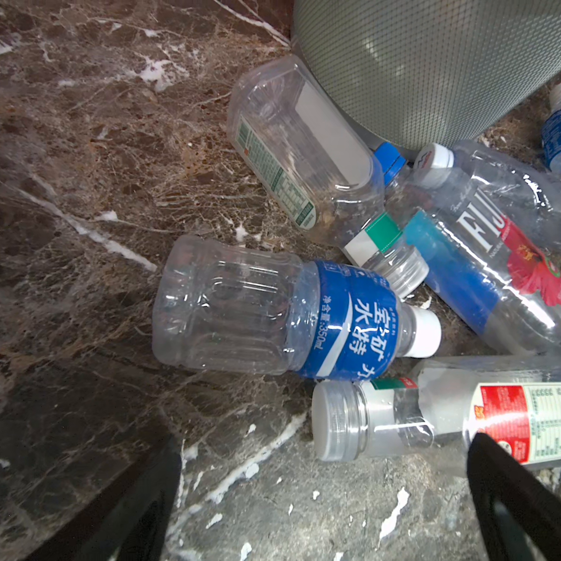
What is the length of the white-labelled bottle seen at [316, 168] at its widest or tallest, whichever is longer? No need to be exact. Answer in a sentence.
Measured along its longest side, the white-labelled bottle seen at [316, 168] is about 16cm.

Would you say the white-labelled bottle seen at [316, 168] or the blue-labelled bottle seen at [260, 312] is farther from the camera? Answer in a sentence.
Of the two, the white-labelled bottle seen at [316, 168] and the blue-labelled bottle seen at [260, 312], the farther is the white-labelled bottle.

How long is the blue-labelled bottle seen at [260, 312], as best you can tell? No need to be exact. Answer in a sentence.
The physical length of the blue-labelled bottle seen at [260, 312] comes to roughly 16cm.

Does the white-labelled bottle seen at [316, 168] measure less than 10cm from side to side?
yes

